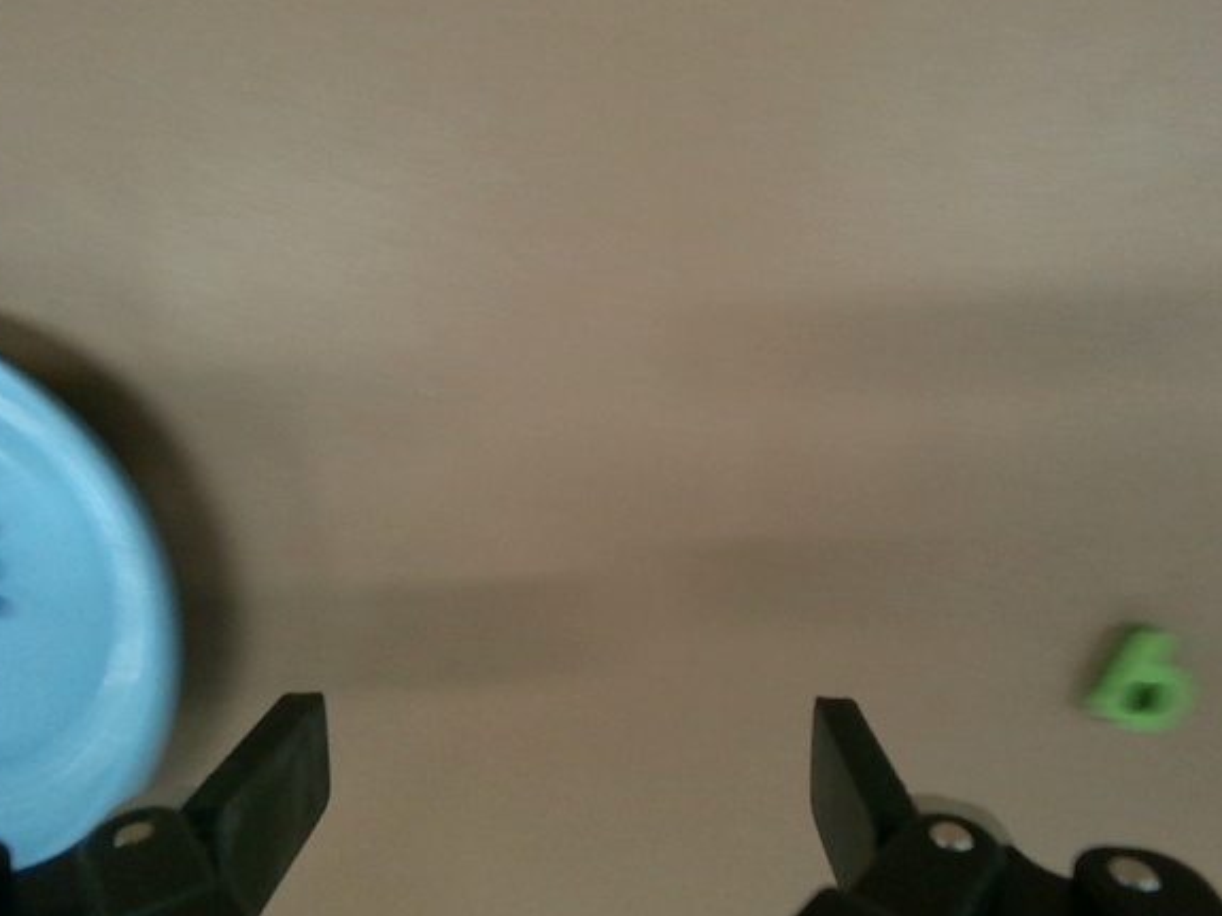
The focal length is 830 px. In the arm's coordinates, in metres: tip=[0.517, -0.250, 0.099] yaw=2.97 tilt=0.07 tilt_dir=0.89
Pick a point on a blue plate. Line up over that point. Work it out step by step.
Blue plate: at (54, 604)
Going straight down, the gripper lands at: (600, 573)
Error right in the picture ≈ -0.182 m
Error up in the picture ≈ -0.008 m
Picture right, in the arm's axes = (cos(yaw), sin(yaw)) = (cos(2.97), sin(2.97)) = (-0.985, 0.171)
Picture up, in the arm's axes = (-sin(yaw), cos(yaw)) = (-0.171, -0.985)
Move = error right * picture right + error up * picture up = -0.182 * (-0.985, 0.171) + (-0.008) * (-0.171, -0.985) = (0.181, -0.023) m
Target = tip + move = (0.517, -0.250) + (0.181, -0.023) = (0.698, -0.273) m
Length of the move = sqrt(0.181^2 + (-0.023)^2) = 0.182 m
Already lined up (within 0.02 m)? 0.182 >= 0.02, so no
